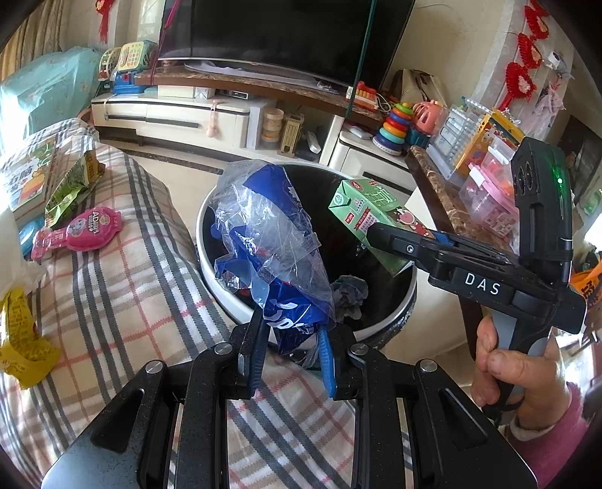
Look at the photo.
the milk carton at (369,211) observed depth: 17.5cm
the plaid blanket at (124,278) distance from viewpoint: 15.0cm
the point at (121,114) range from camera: 92.4cm
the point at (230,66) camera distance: 87.5cm
